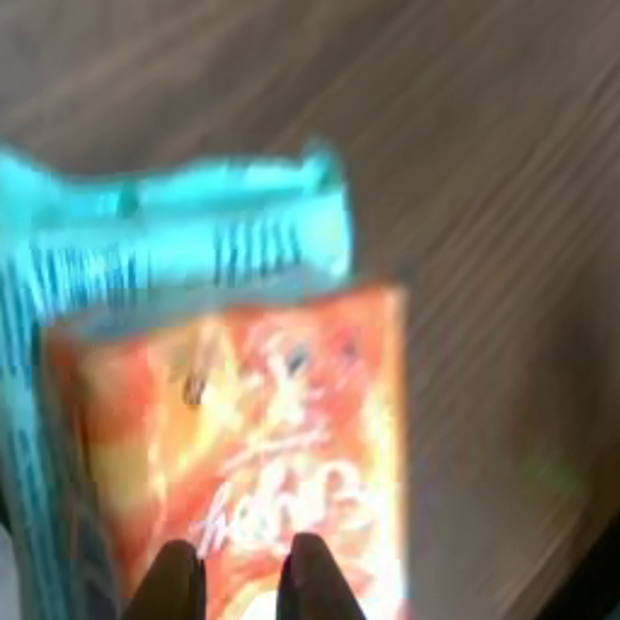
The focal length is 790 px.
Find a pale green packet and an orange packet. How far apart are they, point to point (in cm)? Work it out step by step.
Pale green packet: at (66, 245), depth ~ 12.7 cm
Orange packet: at (228, 405), depth ~ 12.0 cm
Gap in the image plane ~ 3.6 cm
Depth gap = 12.7 - 12.0 = 0.7 cm
Straight-line distance = sqrt(gap in the image plane**2 + depth gap**2) = sqrt(3.6**2 + 0.7**2) = 3.7 cm
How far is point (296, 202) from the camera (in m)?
0.14
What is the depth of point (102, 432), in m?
0.11
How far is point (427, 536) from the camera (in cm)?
33.5
